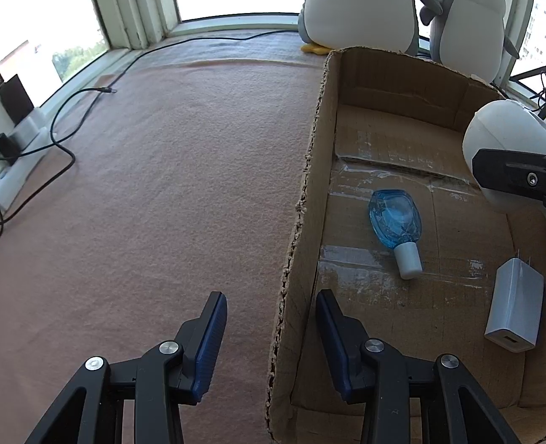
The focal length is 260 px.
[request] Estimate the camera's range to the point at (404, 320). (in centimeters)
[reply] 11.7 centimeters
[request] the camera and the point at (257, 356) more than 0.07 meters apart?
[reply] yep
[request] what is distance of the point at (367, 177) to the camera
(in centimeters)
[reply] 17.0 centimeters
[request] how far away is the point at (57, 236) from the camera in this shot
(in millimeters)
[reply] 163 millimeters
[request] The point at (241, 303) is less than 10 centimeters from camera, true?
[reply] nope
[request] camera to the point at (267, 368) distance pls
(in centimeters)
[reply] 11.3 centimeters
